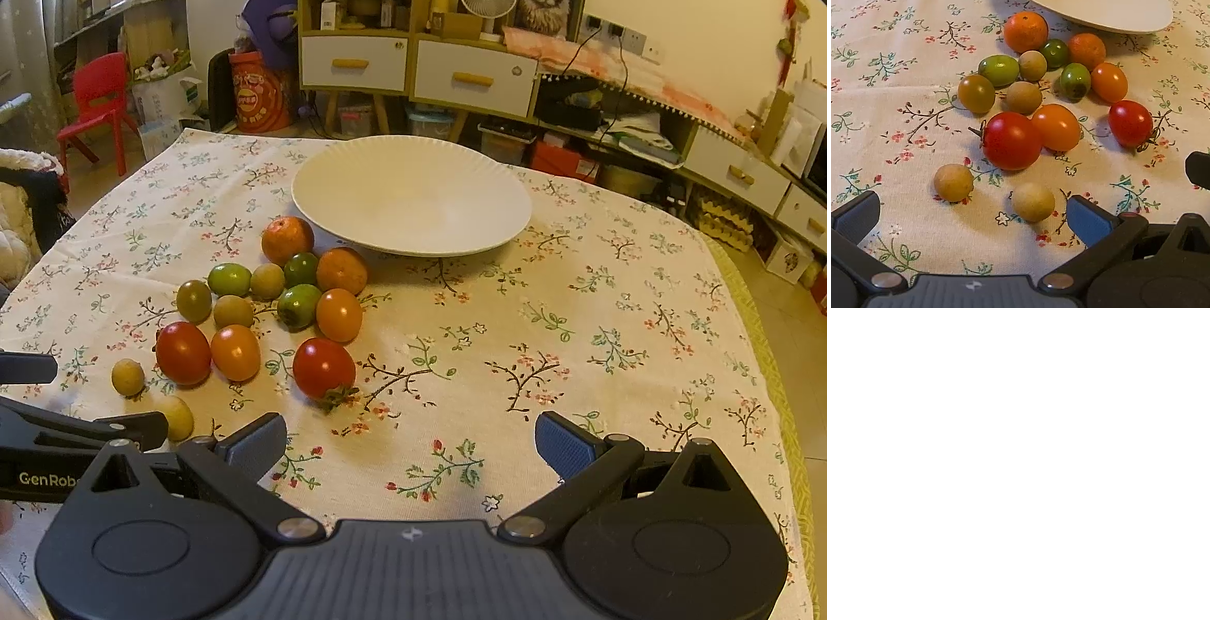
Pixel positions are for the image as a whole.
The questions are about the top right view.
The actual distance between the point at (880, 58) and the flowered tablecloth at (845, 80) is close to 42 millimetres.
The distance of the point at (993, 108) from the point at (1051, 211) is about 100 millimetres.
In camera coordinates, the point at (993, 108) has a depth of 237 millimetres.
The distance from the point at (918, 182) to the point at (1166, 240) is 166 millimetres.
